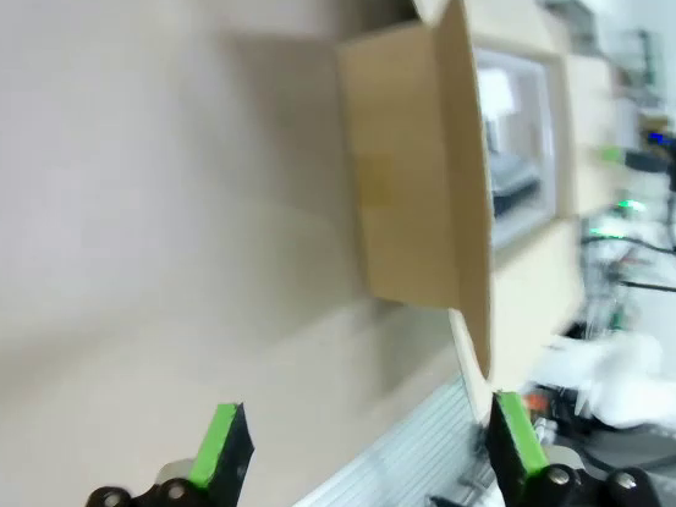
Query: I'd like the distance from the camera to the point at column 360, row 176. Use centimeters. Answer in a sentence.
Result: The z-distance from the camera to the point at column 360, row 176 is 41.3 cm.
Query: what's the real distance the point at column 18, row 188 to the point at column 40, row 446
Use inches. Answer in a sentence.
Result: The real-world distance between the point at column 18, row 188 and the point at column 40, row 446 is approximately 6.6 in.
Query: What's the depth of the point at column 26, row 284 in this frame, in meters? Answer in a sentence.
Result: The point at column 26, row 284 lies at roughly 0.227 m from the camera.
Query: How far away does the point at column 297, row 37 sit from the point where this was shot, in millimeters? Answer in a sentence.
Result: The range from the camera to the point at column 297, row 37 is 357 mm.
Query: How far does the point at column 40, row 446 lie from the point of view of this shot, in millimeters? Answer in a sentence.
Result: From where the picture was taken, the point at column 40, row 446 is about 229 mm away.
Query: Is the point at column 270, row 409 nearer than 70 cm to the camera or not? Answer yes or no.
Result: yes
